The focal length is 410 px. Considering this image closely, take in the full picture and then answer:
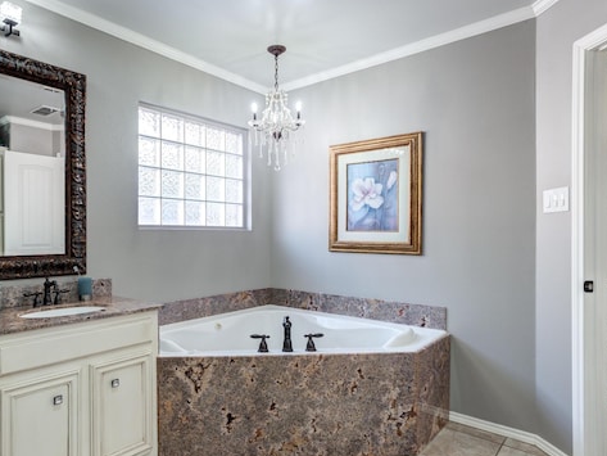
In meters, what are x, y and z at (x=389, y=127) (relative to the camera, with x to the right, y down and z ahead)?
(0.62, -0.73, 3.12)

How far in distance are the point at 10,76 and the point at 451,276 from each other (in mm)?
2880

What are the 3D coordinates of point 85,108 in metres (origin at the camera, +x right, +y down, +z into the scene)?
(-1.31, -0.71, 2.39)

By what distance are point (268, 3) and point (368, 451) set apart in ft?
8.41

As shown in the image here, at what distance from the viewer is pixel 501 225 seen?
2.67 meters

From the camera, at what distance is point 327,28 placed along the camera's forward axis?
2.70 m

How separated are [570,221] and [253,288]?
7.54 feet

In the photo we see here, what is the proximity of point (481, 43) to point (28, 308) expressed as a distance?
10.1 feet

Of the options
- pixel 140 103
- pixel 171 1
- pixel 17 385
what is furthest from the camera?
pixel 140 103

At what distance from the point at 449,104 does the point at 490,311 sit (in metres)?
1.37

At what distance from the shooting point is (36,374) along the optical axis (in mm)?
1627

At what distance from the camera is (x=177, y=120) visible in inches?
121

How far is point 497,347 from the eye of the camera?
267cm

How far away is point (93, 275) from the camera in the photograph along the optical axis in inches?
94.7

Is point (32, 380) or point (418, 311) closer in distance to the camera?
point (32, 380)

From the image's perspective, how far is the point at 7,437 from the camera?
4.98ft

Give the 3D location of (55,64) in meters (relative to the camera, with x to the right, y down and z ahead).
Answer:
(-1.41, -0.93, 2.26)

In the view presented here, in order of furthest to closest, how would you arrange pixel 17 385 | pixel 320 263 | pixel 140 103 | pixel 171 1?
pixel 320 263 > pixel 140 103 > pixel 171 1 > pixel 17 385

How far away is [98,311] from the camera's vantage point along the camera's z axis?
6.35ft

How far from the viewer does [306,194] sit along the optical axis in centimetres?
358

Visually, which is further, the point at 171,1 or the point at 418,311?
the point at 418,311

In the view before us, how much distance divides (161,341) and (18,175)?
3.98 ft

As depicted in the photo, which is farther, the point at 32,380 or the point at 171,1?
the point at 171,1
